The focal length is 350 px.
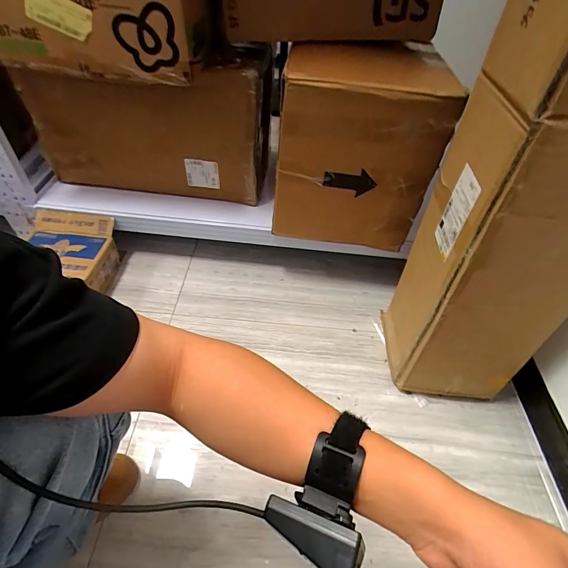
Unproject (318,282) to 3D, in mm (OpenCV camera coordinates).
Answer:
(93, -3, 923)

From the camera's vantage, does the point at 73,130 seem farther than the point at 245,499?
Yes

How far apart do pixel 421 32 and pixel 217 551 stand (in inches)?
39.05

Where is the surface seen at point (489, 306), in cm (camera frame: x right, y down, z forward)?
(31.2, 3.4, 52.6)

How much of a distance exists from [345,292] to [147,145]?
0.609 meters

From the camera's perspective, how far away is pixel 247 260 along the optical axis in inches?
37.82

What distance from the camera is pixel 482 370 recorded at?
63.9 cm

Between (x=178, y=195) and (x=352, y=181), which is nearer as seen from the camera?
(x=352, y=181)

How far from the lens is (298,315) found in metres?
0.846

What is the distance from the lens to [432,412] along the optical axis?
0.704 meters

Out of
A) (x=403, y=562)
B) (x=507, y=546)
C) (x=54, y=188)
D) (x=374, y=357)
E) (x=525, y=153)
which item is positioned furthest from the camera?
(x=54, y=188)

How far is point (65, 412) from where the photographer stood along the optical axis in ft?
0.772

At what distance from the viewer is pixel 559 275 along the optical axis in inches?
18.74

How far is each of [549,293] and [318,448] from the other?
1.484 feet

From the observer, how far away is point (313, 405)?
26.9cm

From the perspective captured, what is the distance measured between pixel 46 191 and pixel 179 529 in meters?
0.837

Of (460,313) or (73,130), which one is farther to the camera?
(73,130)

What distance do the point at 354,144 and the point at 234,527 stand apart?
2.226ft

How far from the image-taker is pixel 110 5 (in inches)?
21.09

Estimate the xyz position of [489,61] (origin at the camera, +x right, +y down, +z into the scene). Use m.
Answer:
(0.259, -0.281, 0.437)

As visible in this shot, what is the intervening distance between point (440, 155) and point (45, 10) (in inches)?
27.54

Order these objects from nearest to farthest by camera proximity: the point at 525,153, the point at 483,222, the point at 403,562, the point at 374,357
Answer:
the point at 525,153 < the point at 483,222 < the point at 403,562 < the point at 374,357

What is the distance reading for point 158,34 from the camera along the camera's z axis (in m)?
0.581
